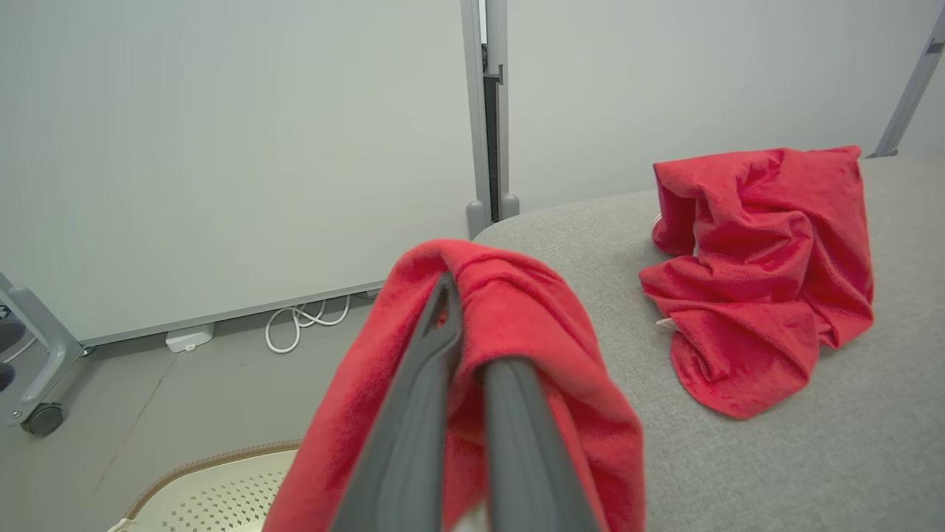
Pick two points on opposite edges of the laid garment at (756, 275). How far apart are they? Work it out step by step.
Real span ~ 17.9 cm
Edges: (744, 152), (769, 407)
Span in pixels = sqrt((769 - 744)**2 + (407 - 152)**2) = 256 px
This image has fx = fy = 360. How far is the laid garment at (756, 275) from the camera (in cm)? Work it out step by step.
Distance = focal length * real span / span in pixels = 360 * 17.9 / 256 = 25.2 cm
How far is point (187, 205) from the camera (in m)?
0.671
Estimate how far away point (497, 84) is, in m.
0.672
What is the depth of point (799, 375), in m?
0.212
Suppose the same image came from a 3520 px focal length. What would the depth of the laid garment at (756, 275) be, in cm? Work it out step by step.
Distance = focal length * real span / span in pixels = 3520 * 17.9 / 256 = 246.1 cm
